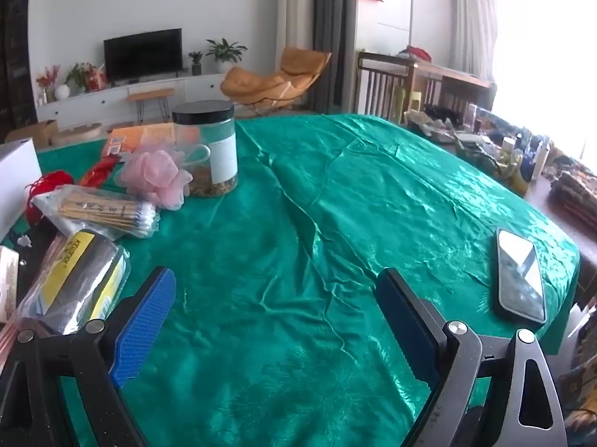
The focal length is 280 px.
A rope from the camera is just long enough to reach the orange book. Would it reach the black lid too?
Yes

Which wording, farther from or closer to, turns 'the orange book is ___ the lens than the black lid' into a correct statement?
Farther from

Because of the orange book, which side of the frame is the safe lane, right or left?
Right

